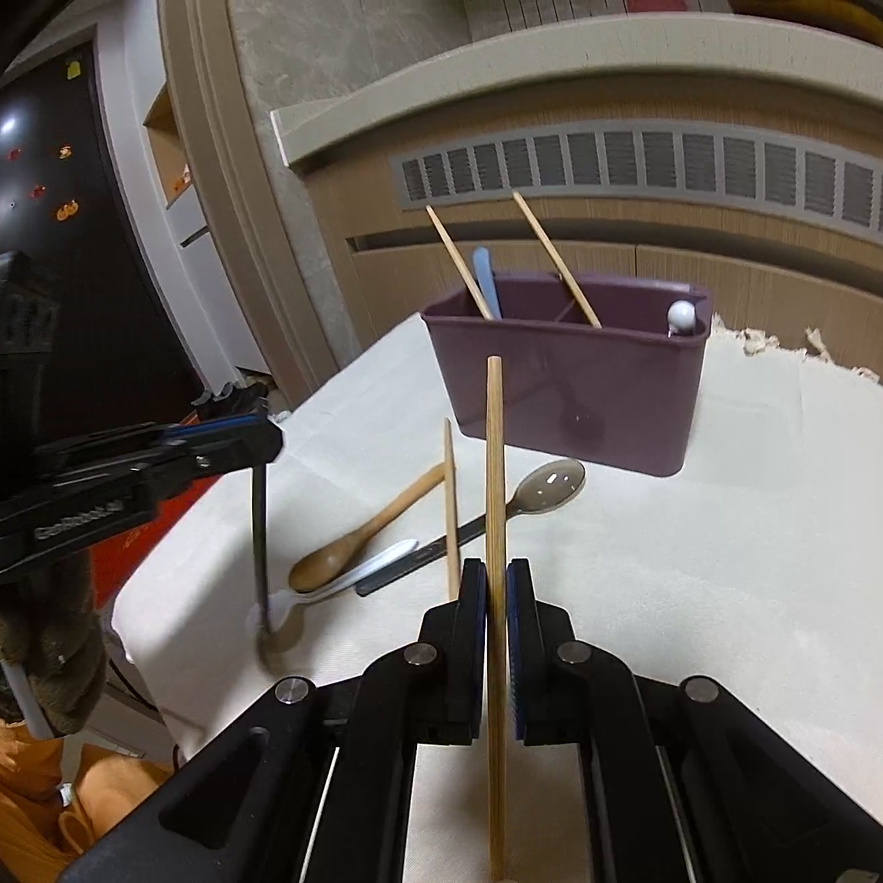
**Question:** If y coordinates were measured upward from the bottom edge of the photo, which of the white spoon located at 355,578 or the purple divided caddy would have the larger y?
**Answer:** the purple divided caddy

**Question:** In 'from the camera, the white spoon located at 355,578 is on the ___ of the vent', which option is incorrect, right or left?
**Answer:** right

**Question:** The purple divided caddy should sit in the middle of the final image. Adding canvas is not allowed, only trimming: which side, left or right?
**Answer:** left

**Question:** Which side of the frame should the arm head for if it wants to avoid the vent: right or left?
**Answer:** left

